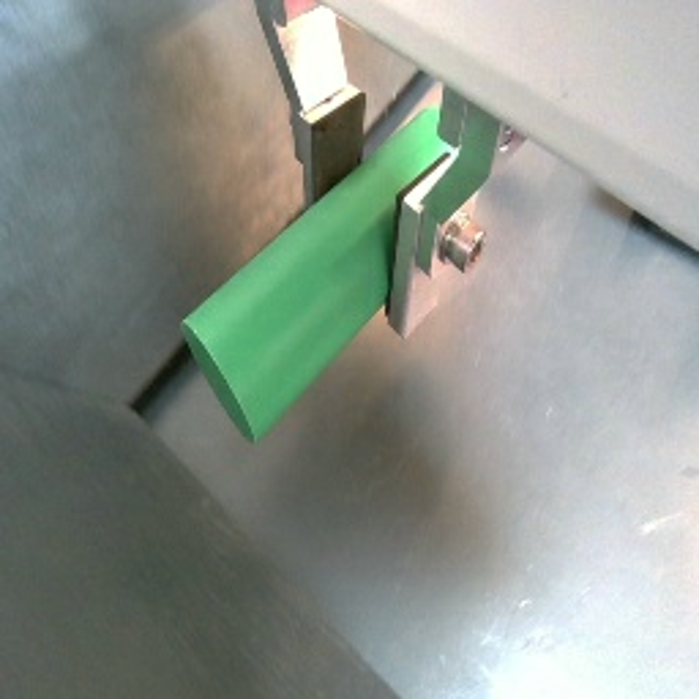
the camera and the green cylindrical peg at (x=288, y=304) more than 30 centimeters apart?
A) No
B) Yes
A

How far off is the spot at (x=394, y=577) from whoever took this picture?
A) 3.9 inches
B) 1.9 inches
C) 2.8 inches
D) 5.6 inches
D

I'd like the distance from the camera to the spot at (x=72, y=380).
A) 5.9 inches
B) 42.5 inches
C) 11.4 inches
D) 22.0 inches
A

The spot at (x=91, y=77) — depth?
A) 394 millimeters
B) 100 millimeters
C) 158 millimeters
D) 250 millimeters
C

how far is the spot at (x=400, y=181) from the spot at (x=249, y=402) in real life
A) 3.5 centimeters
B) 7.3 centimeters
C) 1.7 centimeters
B

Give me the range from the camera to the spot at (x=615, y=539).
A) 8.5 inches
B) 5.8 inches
B

